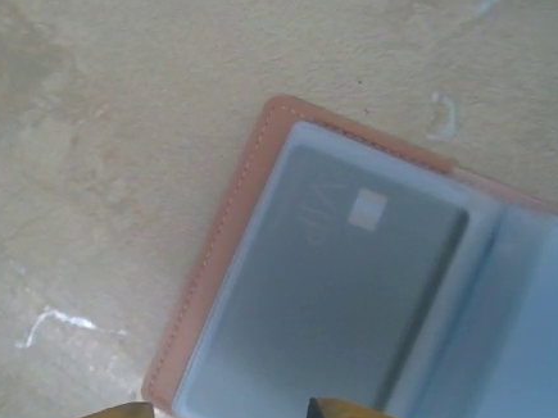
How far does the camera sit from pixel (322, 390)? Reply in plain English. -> The depth of pixel (322, 390) is 14.6 centimetres.
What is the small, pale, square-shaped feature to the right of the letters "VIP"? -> It appears to be the chip of a card.
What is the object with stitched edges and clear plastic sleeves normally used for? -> Holding and protecting cards
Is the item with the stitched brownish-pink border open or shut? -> Open
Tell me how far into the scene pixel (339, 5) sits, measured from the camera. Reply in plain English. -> In camera coordinates, pixel (339, 5) has a depth of 16.1 centimetres.
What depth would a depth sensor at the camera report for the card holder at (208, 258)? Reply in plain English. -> The card holder at (208, 258) appears at a camera distance of 15.6 centimetres.
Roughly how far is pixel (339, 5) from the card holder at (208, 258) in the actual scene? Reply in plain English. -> The estimated distance from the card holder at (208, 258) to pixel (339, 5) is 8.7 centimetres.
